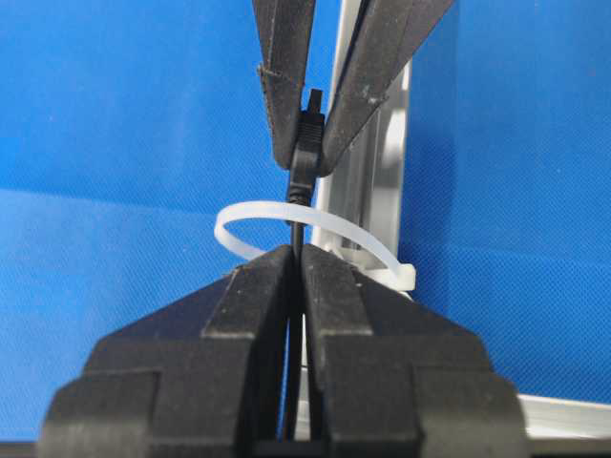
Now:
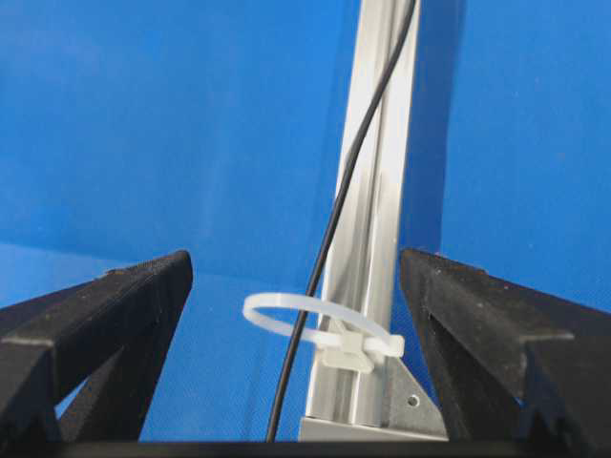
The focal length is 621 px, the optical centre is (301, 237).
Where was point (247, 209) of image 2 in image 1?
[226, 138]
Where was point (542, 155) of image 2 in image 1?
[568, 70]
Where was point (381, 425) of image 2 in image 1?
hidden
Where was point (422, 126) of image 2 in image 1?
[427, 42]
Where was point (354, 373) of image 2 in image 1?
hidden
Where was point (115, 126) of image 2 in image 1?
[73, 50]
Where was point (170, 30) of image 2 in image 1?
out of view
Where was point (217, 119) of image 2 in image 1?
[190, 40]
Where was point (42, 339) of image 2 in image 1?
on the gripper
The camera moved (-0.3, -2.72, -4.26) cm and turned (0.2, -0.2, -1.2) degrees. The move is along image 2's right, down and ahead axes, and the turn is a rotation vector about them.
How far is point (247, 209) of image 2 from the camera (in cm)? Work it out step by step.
In image 1: (226, 138)
Lens distortion: small
Without the rotation = (226, 138) rotated by (-0.2, 0.2, 1.2) degrees = (230, 139)
Shift in y = 139 - 209 = -70 px
Pixels from centre = 139 - 237 = -98 px
Depth = (focal length * move down - pixels from centre * move ahead) / shift = (621 * (-2.72) - (-98) * (-4.26)) / (-70) = (-1689.12 - 417.48) / (-70) = -2106.6 / (-70) = 30.1 cm
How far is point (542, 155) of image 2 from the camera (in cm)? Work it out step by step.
In image 1: (568, 70)
Lens distortion: small
Without the rotation = (568, 70) rotated by (-0.2, 0.2, 1.2) degrees = (574, 78)
Shift in y = 78 - 155 = -77 px
Pixels from centre = 78 - 237 = -159 px
Depth = (focal length * move down - pixels from centre * move ahead) / shift = (621 * (-2.72) - (-159) * (-4.26)) / (-77) = (-1689.12 - 677.34) / (-77) = -2366.46 / (-77) = 30.7 cm
